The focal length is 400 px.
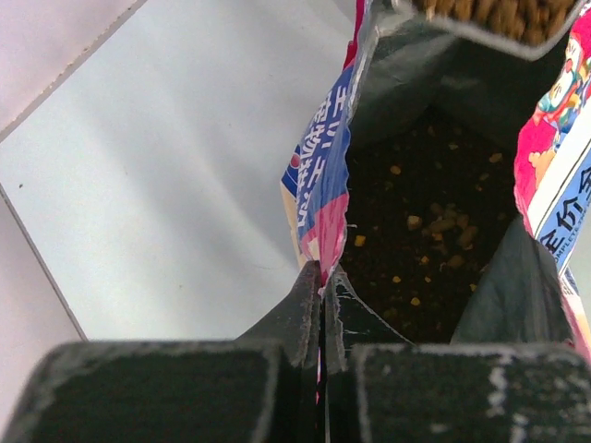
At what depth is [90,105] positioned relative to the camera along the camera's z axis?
55.6cm

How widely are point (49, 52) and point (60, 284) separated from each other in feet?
1.019

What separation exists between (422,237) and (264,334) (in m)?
0.324

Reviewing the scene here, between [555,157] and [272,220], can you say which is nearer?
[555,157]

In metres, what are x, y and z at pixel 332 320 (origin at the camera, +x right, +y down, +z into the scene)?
(0.009, 0.023, 0.090)

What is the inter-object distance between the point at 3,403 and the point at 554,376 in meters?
0.551

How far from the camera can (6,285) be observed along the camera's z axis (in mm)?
533

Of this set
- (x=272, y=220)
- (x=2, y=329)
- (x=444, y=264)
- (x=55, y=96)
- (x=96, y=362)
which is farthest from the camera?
(x=55, y=96)

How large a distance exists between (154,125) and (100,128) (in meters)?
0.083

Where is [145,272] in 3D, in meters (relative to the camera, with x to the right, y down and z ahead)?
(-0.182, 0.062, 0.501)

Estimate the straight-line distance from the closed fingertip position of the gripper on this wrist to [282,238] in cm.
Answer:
30.3

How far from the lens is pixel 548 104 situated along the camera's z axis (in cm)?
15.1

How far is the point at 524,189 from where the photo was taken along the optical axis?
0.499 feet

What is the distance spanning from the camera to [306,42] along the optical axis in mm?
468

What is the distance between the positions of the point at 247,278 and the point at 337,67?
0.262 meters

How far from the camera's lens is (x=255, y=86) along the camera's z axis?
483mm

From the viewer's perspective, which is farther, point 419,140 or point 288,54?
point 288,54

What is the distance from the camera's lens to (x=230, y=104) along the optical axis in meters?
0.490

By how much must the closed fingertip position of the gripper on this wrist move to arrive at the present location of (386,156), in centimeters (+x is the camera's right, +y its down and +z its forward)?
(8.1, -8.4, 24.6)

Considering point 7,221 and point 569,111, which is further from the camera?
point 7,221

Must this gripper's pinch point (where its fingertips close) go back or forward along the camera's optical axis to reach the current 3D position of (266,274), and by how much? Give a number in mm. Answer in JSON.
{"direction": "forward", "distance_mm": 303}

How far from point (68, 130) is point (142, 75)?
130 mm

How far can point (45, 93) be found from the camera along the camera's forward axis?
1.950 feet

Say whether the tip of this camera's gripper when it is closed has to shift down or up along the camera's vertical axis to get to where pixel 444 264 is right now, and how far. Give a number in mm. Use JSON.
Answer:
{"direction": "down", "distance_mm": 23}

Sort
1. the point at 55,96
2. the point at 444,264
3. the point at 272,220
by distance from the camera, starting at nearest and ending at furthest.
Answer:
the point at 444,264, the point at 272,220, the point at 55,96

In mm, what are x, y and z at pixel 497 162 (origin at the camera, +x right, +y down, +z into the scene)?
(196, -57, 369)

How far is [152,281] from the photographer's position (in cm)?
49.6
